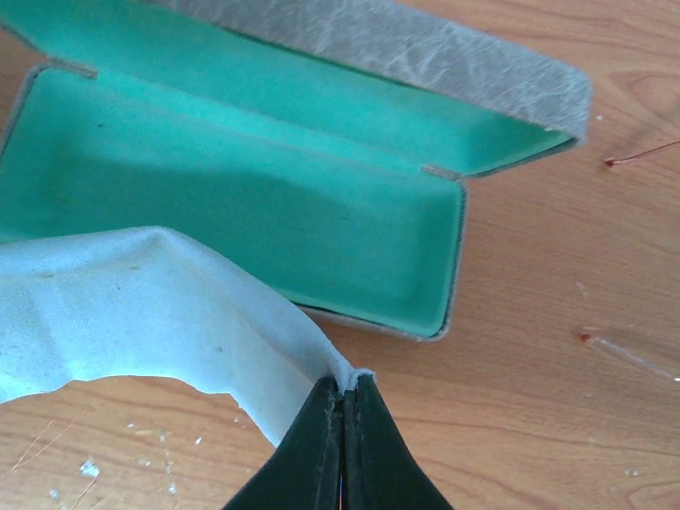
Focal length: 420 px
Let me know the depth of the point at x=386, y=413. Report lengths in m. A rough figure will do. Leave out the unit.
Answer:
0.07
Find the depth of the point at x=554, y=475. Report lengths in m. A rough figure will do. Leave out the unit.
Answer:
0.17
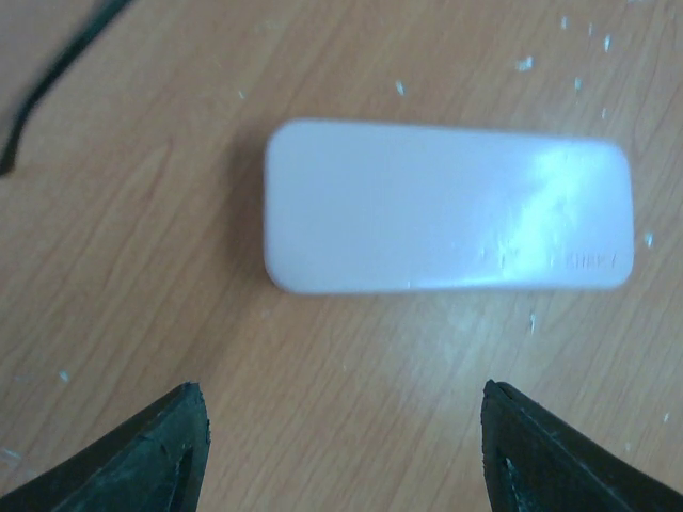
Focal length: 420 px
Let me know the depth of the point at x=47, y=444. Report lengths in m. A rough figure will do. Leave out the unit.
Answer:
0.17
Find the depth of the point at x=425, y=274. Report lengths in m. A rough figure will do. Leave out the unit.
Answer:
0.17
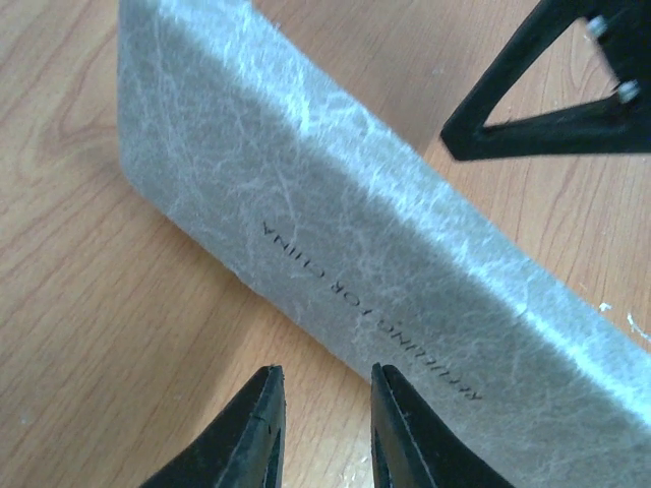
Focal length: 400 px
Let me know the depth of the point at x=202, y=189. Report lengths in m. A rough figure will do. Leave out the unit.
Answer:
0.10
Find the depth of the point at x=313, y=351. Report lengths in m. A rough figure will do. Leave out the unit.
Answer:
0.14
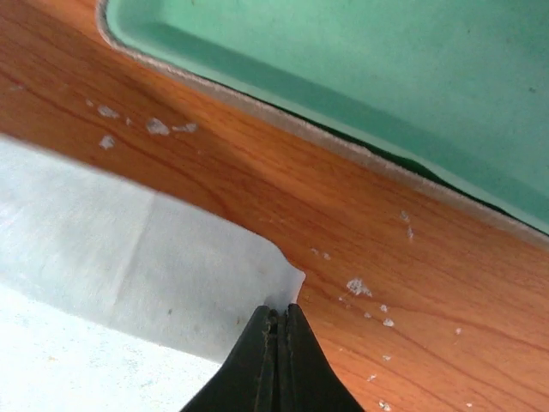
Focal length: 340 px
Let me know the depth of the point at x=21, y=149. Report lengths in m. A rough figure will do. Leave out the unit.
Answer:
0.10
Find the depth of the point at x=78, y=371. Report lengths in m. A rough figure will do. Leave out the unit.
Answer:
0.11
